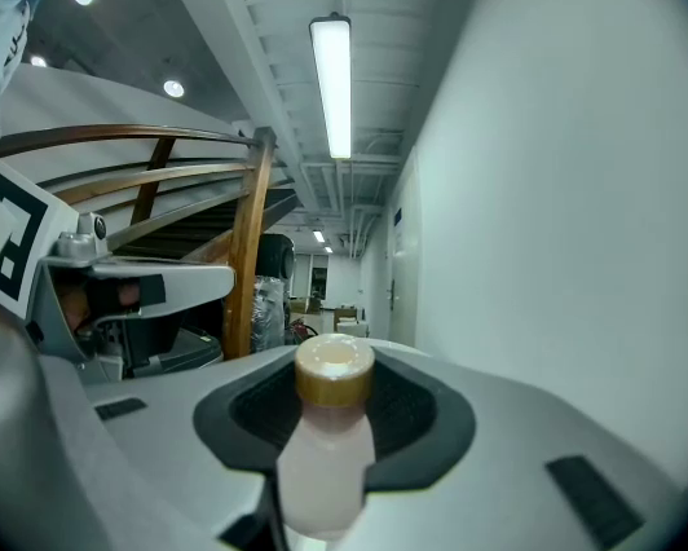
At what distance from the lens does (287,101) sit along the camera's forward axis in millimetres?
1051

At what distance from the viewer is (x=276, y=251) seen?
2150 mm

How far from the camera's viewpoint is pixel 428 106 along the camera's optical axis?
79.8 cm

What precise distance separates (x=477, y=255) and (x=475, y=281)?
8.8cm

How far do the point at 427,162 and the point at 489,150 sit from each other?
1.748 ft

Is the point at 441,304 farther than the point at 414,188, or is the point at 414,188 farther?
the point at 414,188

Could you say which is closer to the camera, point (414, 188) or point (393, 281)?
point (414, 188)

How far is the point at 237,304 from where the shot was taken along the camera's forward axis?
3.659 ft

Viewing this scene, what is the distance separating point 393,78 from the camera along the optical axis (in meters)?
0.843

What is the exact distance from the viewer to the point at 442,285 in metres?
0.835

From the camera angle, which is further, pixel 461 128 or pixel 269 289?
pixel 269 289

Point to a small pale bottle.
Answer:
(323, 472)

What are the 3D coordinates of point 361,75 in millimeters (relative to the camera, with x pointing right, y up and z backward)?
(123, 1228, -846)

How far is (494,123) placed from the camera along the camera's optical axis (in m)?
0.394

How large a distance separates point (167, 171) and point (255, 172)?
67.2 cm

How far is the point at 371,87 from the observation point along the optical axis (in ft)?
3.050

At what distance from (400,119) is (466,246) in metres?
1.211

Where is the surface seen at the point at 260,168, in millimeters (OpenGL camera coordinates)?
(-551, 693, -1102)
